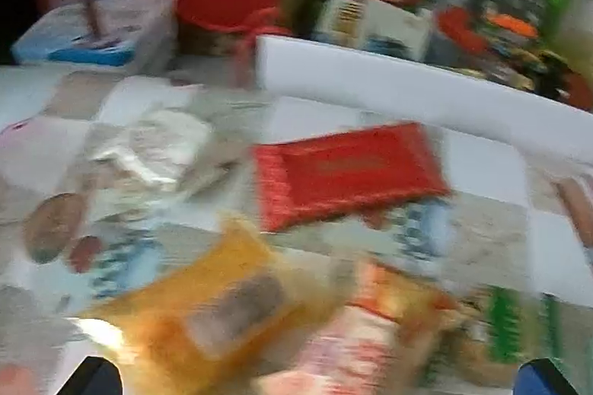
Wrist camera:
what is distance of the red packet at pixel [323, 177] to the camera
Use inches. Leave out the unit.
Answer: 10.8
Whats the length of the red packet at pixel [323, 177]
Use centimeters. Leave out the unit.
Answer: 11.7
